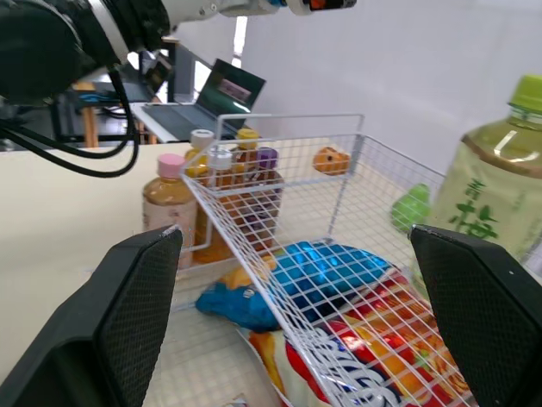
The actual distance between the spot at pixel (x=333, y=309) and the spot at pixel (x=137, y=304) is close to twelve inches.
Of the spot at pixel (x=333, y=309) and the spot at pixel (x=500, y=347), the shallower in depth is the spot at pixel (x=500, y=347).
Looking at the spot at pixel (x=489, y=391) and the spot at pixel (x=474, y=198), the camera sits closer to the spot at pixel (x=489, y=391).
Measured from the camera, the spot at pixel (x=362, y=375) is ten inches away.
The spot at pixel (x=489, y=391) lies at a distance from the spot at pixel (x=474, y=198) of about six inches.
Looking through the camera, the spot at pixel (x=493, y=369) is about three inches away.
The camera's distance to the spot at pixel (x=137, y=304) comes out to three inches.
